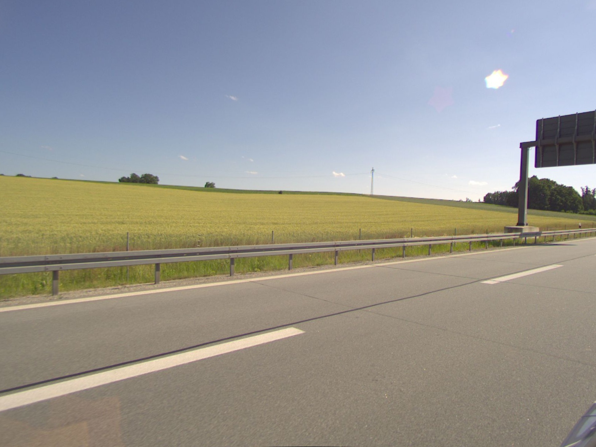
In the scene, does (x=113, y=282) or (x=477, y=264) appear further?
(x=477, y=264)

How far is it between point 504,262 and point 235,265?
31.0 ft

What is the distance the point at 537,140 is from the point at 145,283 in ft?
107

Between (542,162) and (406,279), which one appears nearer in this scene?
(406,279)

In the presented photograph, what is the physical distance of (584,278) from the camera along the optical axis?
371 inches

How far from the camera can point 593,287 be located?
8.15 metres

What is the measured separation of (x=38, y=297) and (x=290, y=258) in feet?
26.8

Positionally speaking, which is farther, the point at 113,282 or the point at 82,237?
the point at 82,237

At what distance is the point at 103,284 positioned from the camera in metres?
9.54

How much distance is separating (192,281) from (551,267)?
1098cm

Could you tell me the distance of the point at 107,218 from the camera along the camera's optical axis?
3519 cm

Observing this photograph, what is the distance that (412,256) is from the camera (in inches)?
611

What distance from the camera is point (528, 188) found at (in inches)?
1212

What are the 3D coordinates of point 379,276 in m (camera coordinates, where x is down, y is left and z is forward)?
(1.36, -2.16, 9.75)

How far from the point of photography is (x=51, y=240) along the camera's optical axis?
70.6 feet

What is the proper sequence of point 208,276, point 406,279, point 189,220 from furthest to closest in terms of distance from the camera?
point 189,220 > point 208,276 > point 406,279

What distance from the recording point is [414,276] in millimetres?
9749

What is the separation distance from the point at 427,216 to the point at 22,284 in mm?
65848

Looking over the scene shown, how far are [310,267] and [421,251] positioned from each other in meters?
9.25

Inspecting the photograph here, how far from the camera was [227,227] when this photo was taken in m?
32.6

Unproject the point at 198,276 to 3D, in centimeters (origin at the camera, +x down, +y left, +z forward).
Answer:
(145, 278, 1051)

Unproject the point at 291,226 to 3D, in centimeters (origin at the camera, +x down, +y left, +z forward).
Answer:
(28, 70, 3768)

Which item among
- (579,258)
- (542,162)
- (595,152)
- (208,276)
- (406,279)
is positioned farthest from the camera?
(542,162)
